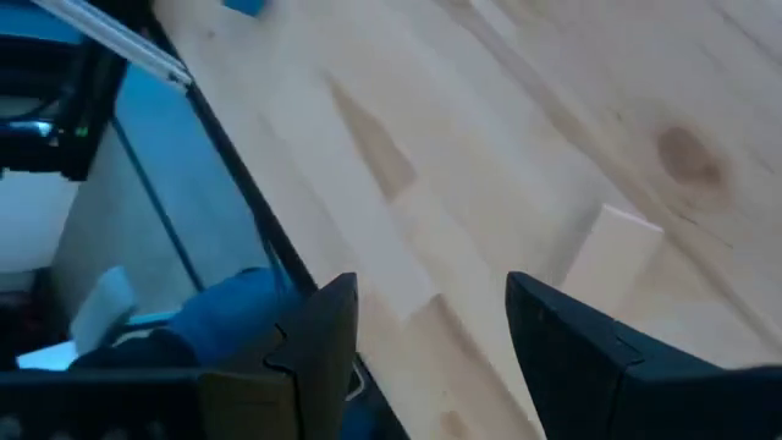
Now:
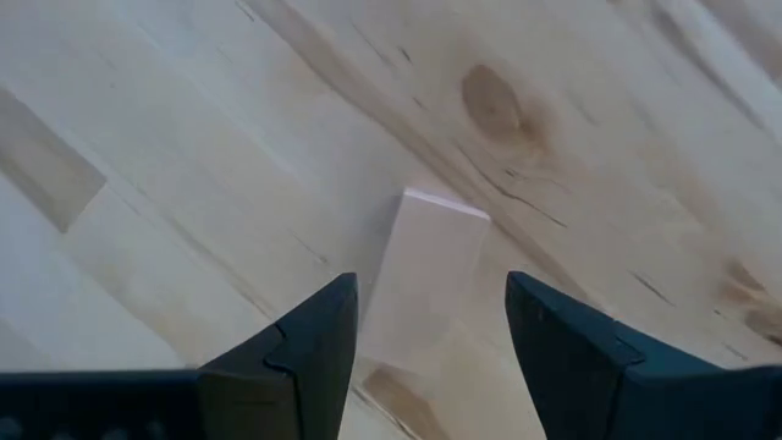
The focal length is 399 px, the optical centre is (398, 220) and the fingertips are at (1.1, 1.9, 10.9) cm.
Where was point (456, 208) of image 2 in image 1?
[639, 222]
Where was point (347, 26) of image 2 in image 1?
[580, 98]
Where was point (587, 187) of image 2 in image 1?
[756, 220]
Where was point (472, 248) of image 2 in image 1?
[642, 254]
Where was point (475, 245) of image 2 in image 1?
[646, 251]
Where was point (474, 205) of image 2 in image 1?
[655, 223]
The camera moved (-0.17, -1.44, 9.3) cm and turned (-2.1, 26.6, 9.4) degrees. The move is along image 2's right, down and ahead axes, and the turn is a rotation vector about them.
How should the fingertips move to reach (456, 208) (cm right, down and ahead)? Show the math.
Same point in image 1: (639, 222)
Lens distortion: small, but the point shifts too little to triangulate reliably
Estimated depth ~ 13.2 cm
Right of the camera = (x - centre x) * depth / focal length = (456 - 398) * 13.2 / 399 = 1.9 cm
Down from the camera = (y - centre y) * depth / focal length = (208 - 220) * 13.2 / 399 = -0.4 cm
From the fingertips = (right, down, depth) - fingertips = (1.9, -0.4, 13.2) - (1.1, 1.9, 10.9) = (0.8, -2.3, 2.3) cm
Would the fingertips close on that exact spot? no
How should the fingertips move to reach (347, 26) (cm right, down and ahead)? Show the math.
Same point in image 1: (580, 98)
Lens distortion: small
Without the rotation = (580, 98) rotated by (2.1, -26.6, -9.4) degrees = (364, 81)
Disparity in y = 81 - 26 = 55 px
Pixels from centre = 81 - 220 = -139 px
Depth = (focal length * move down - pixels from centre * move ahead) / disparity = (399 * (-1.44) - (-139) * 9.3) / 55 = (-574.56 - (-1292.7)) / 55 = 718.14 / 55 = 13.1 cm
Right of the camera = (x - centre x) * depth / focal length = (347 - 398) * 13.1 / 399 = -1.7 cm
Down from the camera = (y - centre y) * depth / focal length = (26 - 220) * 13.1 / 399 = -6.4 cm
From the fingertips = (right, down, depth) - fingertips = (-1.7, -6.4, 13.1) - (1.1, 1.9, 10.9) = (-2.8, -8.3, 2.2) cm
Would the fingertips close on that exact spot? no
